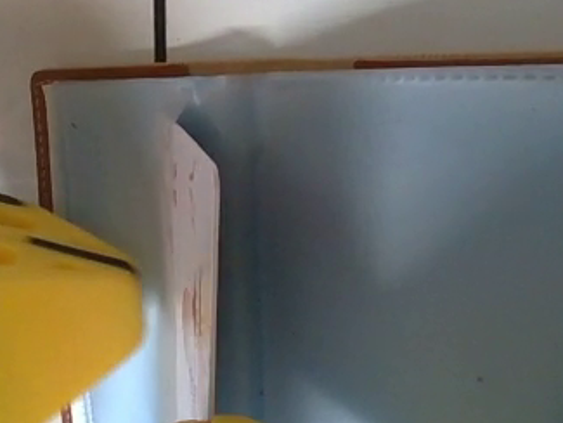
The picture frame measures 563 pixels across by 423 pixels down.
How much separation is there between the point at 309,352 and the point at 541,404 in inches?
1.53

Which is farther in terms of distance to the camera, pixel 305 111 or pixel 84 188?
pixel 84 188

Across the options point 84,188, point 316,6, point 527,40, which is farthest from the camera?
point 84,188

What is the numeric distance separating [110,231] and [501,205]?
0.094 m

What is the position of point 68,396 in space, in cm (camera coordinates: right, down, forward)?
(-3.8, 3.3, 11.8)

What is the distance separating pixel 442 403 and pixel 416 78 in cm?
4.7

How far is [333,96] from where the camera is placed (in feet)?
0.357

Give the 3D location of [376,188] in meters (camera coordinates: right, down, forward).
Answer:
(0.014, -0.004, 0.106)

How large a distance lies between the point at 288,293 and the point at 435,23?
2.01 inches

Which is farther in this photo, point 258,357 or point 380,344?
point 258,357

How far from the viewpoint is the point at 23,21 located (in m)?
0.173

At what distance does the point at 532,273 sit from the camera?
0.301ft

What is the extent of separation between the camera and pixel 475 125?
0.094 meters

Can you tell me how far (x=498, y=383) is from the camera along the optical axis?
3.86 inches

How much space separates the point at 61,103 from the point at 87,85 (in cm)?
1.3

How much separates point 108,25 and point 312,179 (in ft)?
0.220

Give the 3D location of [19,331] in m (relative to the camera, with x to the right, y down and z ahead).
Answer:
(-0.043, 0.020, 0.109)

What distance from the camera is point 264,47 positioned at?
0.396ft

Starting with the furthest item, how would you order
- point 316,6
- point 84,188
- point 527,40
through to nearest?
point 84,188 > point 316,6 > point 527,40

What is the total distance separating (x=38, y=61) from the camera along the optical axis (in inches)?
6.76

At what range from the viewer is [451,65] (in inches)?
3.87

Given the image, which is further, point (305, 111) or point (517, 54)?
point (305, 111)

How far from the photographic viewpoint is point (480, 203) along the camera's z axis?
95 millimetres
